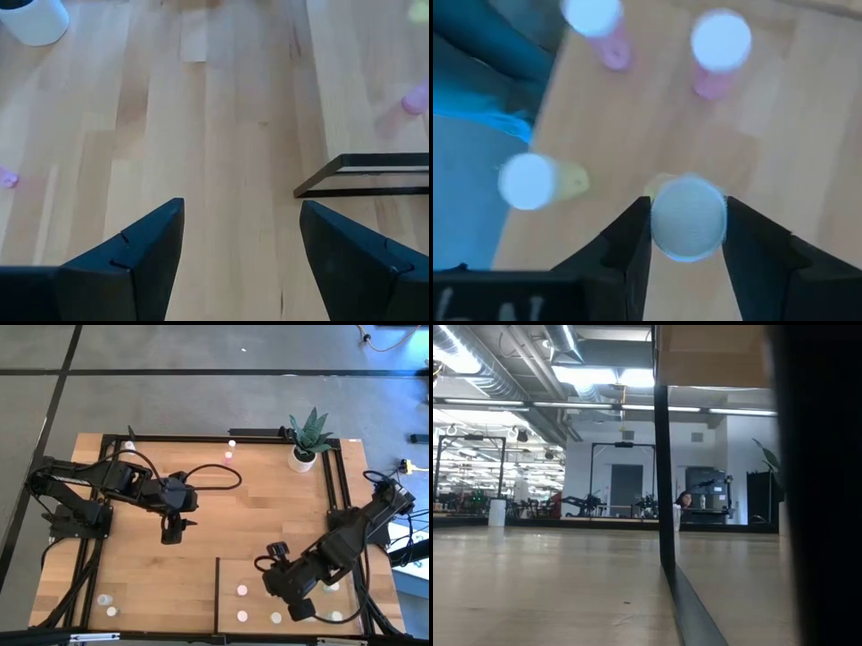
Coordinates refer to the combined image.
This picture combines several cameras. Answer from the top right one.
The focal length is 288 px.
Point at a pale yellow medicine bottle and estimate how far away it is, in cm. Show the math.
Position in the image: (687, 216)
Endpoints: (684, 174), (687, 261)
Apparent size = √((687 − 684)² + (261 − 174)²) = 87 px
Physical size ≈ 2.7 cm
Distance from the camera = focal length × physical size / apparent size = 288 × 2.7 / 87 = 8.9 cm
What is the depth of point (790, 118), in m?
0.183
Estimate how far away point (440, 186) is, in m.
1.221
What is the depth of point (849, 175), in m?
0.313
